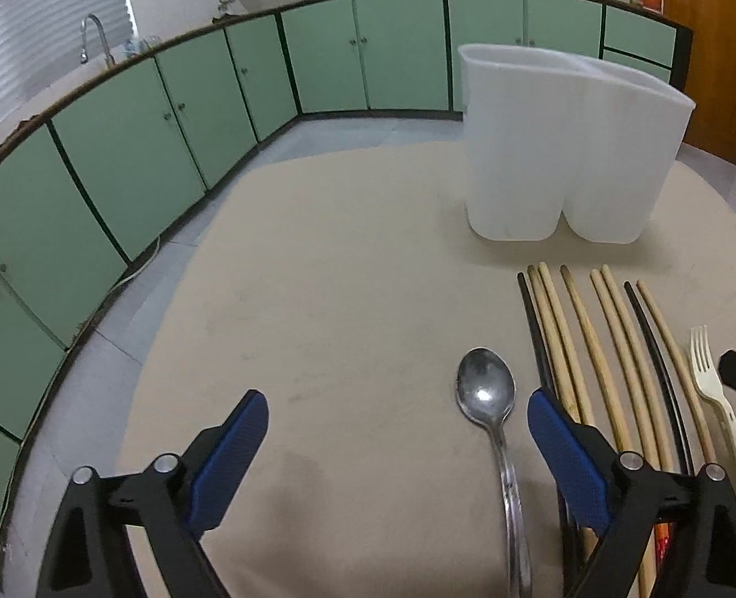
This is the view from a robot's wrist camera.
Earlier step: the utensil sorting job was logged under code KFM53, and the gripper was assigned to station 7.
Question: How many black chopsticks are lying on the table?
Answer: There are two black chopsticks.

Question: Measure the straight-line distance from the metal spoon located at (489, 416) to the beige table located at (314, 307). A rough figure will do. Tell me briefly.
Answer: Estimated: 0.12 m.

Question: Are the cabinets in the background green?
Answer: Yes, the cabinets in the background are green.

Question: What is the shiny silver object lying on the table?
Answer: It is a metal spoon.

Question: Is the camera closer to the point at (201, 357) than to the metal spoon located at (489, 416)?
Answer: No.

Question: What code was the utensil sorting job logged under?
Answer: The job was logged under code KFM53.

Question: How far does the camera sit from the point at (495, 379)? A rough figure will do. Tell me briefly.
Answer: Approximately 0.15 m.

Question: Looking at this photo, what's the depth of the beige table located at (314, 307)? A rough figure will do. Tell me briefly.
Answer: Depth: 0.21 m.

